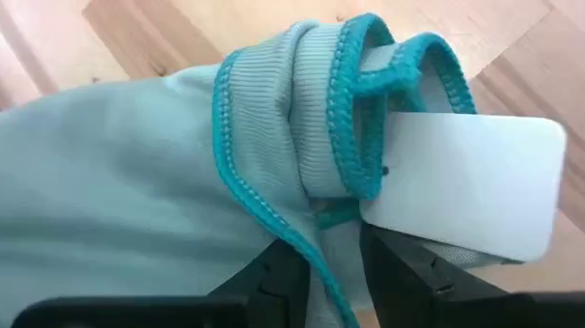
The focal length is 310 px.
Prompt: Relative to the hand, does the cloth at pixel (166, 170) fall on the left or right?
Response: Left.

